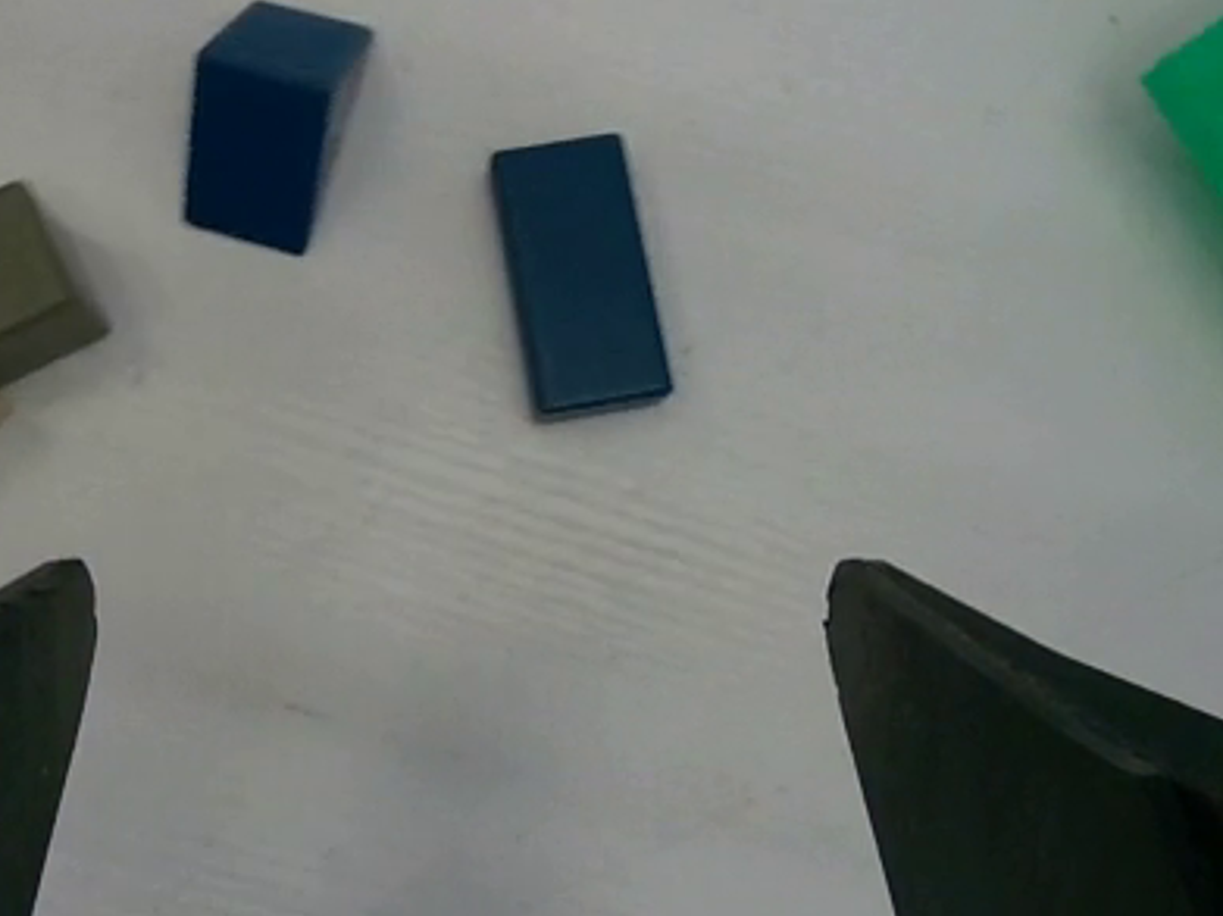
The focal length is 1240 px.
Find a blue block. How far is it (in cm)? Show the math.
Pixel: (283, 123)
Edges: (227, 234), (296, 10)
Apparent size = √((296 - 227)² + (234 - 10)²) = 234 px
True size ≈ 5.3 cm
Depth = focal length · true size / apparent size = 1240 · 5.3 / 234 = 28.1 cm
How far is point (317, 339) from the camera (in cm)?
27.1
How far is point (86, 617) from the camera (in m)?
0.147
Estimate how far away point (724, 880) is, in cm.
25.5
